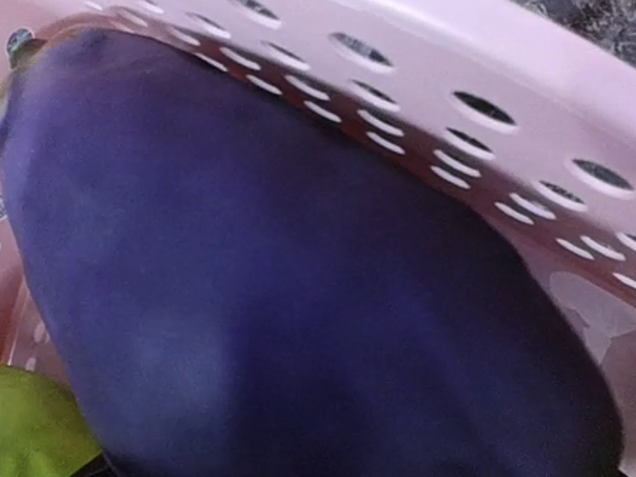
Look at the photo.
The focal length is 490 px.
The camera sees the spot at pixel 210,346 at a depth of 7 centimetres.
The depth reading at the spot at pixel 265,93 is 9 centimetres.
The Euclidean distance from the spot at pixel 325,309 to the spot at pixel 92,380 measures 4 centimetres.
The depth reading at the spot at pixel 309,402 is 7 centimetres.
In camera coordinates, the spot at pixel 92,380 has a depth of 7 centimetres.
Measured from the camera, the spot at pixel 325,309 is 7 centimetres away.
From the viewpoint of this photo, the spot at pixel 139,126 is 8 centimetres away.
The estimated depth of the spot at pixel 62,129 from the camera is 8 centimetres.
